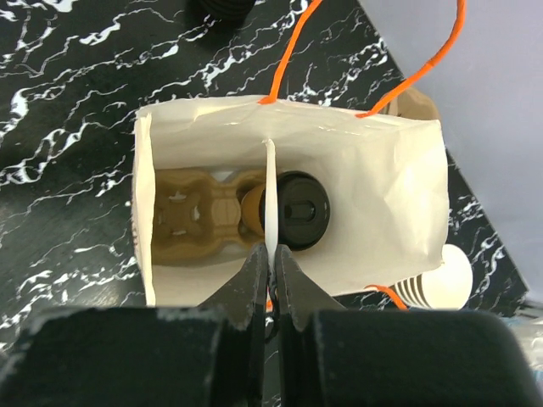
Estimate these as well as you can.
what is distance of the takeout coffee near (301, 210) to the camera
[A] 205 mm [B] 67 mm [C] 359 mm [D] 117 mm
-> C
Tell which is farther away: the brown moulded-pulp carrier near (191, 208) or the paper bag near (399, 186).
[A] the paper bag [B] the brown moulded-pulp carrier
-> B
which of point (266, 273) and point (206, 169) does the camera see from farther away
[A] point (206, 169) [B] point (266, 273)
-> A
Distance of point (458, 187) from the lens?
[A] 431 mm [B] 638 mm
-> B
